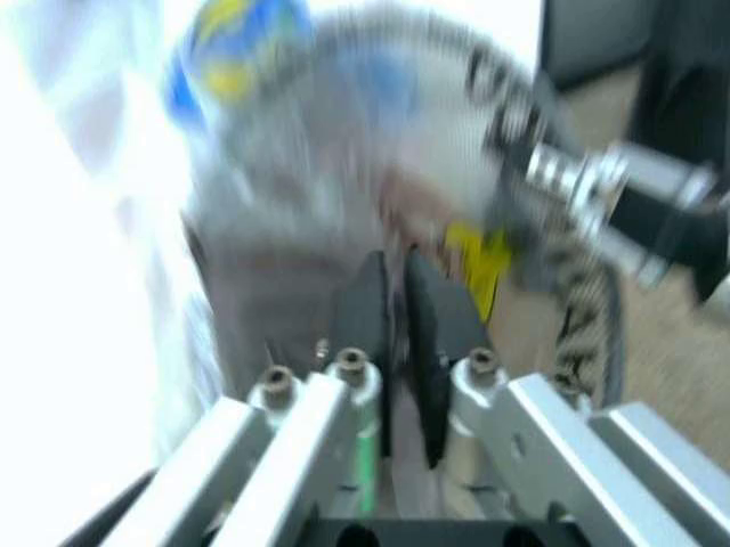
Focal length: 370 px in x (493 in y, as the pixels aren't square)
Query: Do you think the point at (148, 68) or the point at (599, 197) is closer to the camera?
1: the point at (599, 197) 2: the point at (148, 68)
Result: 1
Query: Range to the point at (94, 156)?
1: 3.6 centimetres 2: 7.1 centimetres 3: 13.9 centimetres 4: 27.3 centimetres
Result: 4
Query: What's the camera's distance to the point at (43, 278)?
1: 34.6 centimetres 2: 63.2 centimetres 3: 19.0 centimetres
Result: 1
